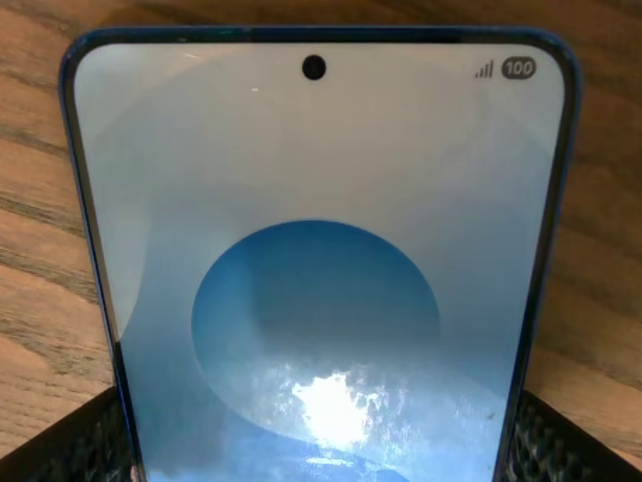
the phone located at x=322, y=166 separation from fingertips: 54 mm
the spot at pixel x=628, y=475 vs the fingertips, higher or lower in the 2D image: lower
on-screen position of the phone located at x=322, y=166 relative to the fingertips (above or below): above
